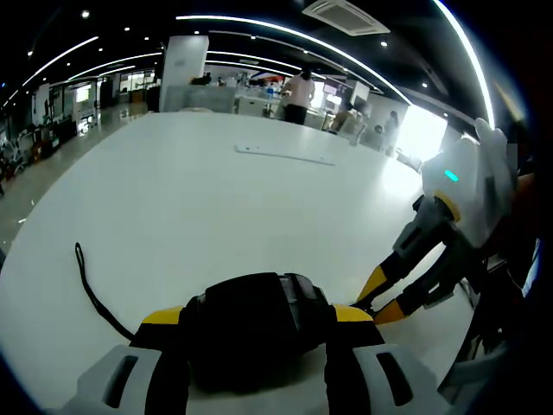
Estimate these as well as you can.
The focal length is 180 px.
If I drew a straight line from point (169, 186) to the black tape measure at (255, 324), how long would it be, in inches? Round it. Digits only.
10
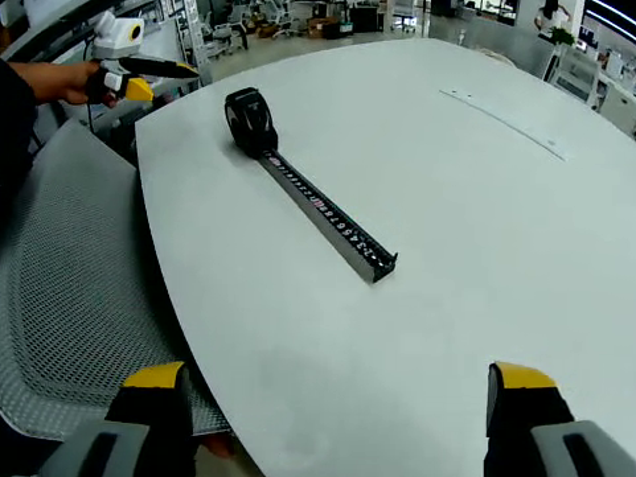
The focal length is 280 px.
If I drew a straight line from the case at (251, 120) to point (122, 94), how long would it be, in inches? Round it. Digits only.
8
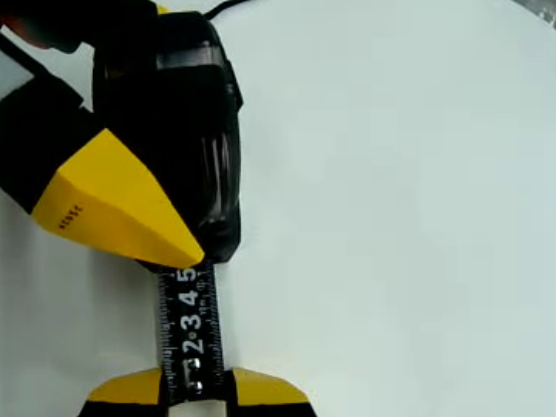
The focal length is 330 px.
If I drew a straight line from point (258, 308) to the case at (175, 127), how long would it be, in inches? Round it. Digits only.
3
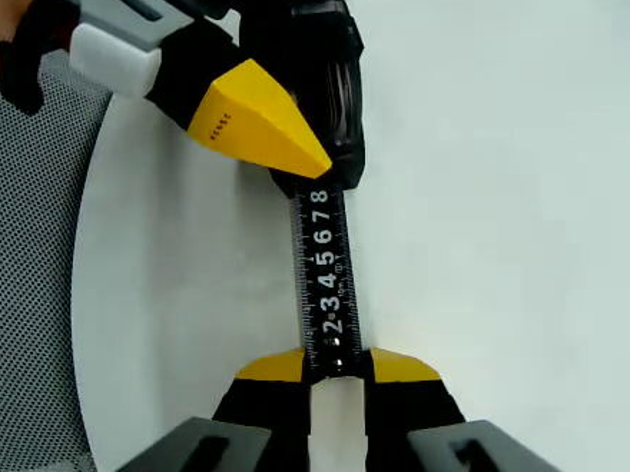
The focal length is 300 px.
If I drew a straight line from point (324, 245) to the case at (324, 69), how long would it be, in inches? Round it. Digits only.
3
